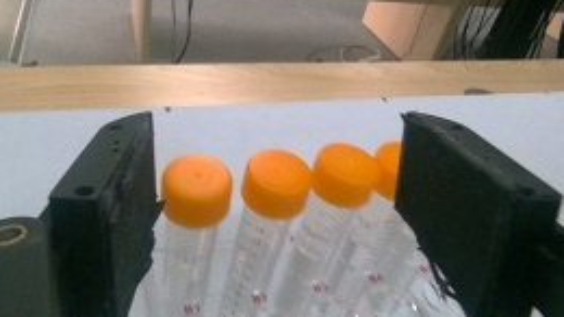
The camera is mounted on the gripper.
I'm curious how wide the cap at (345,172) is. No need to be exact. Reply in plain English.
The cap at (345,172) is approximately 2 cm in width.
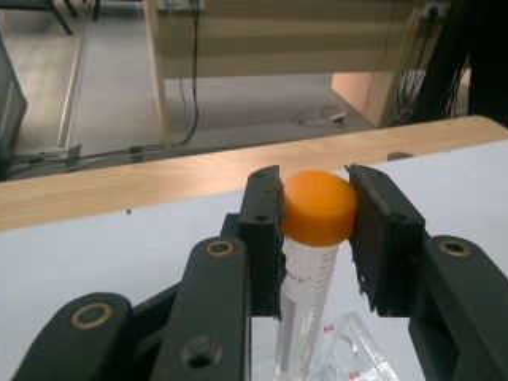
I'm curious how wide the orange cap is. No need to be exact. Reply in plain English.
The orange cap is approximately 2 cm in width.
